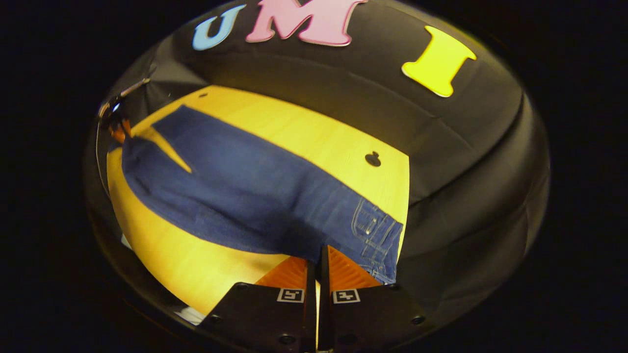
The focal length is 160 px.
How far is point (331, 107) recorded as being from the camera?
18.36 inches

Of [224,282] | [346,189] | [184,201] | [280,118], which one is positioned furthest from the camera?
[280,118]

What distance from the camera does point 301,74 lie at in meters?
0.38

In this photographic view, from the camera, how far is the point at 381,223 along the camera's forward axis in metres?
0.30

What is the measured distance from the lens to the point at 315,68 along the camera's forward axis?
1.141ft

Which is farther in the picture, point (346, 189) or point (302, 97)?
point (302, 97)

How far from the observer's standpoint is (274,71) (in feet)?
1.29

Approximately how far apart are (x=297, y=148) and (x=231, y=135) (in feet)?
0.59

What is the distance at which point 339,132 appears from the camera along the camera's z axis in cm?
48.3

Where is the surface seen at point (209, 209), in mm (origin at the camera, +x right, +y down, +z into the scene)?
(-187, 58, 229)

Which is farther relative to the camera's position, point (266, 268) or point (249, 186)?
point (249, 186)

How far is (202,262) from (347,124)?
0.59 meters

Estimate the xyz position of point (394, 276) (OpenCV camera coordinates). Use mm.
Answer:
(153, 210, 220)

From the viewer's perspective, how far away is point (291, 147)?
38.7cm

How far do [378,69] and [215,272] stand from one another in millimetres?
607

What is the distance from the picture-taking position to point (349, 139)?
477mm

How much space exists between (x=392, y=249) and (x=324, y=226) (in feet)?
0.52

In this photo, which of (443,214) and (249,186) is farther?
(443,214)

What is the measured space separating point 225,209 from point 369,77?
0.49 metres

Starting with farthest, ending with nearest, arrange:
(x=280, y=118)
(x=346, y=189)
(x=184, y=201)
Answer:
(x=280, y=118) → (x=346, y=189) → (x=184, y=201)

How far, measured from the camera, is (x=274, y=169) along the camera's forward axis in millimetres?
326

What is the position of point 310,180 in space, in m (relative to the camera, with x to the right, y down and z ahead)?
(-0.010, 0.001, 0.336)

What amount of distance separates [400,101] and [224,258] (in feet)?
1.90
